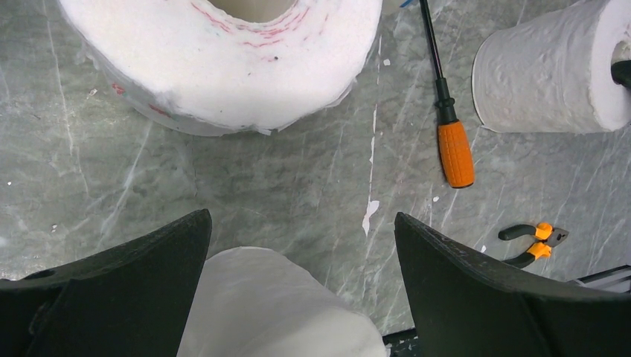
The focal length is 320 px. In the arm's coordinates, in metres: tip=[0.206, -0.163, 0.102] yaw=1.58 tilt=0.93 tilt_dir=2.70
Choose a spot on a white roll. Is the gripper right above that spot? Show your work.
White roll: at (546, 89)
Spot straight below the gripper: (240, 195)
Error right in the image ≈ 0.241 m
Error up in the image ≈ 0.087 m
Image right, in the arm's axes = (cos(yaw), sin(yaw)) = (cos(1.58), sin(1.58)) = (-0.009, 1.000)
Image up, in the arm's axes = (-sin(yaw), cos(yaw)) = (-1.000, -0.009)
Move = error right × image right + error up × image up = 0.241 × (-0.009, 1.000) + 0.087 × (-1.000, -0.009) = (-0.089, 0.240) m
New position = tip + move = (0.206, -0.163) + (-0.089, 0.240) = (0.117, 0.077) m
Length of the move = √((-0.089)² + 0.240²) = 0.256 m
Lined up (within 0.02 m)? 0.256 ≥ 0.02, so no
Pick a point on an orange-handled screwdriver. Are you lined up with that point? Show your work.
Orange-handled screwdriver: at (456, 159)
Spot straight below the gripper: (240, 195)
Error right in the image ≈ 0.198 m
Error up in the image ≈ 0.026 m
Image right, in the arm's axes = (cos(yaw), sin(yaw)) = (cos(1.58), sin(1.58)) = (-0.009, 1.000)
Image up, in the arm's axes = (-sin(yaw), cos(yaw)) = (-1.000, -0.009)
Move = error right × image right + error up × image up = 0.198 × (-0.009, 1.000) + 0.026 × (-1.000, -0.009) = (-0.028, 0.198) m
New position = tip + move = (0.206, -0.163) + (-0.028, 0.198) = (0.178, 0.035) m
Length of the move = √((-0.028)² + 0.198²) = 0.200 m
Lined up (within 0.02 m)? 0.200 ≥ 0.02, so no
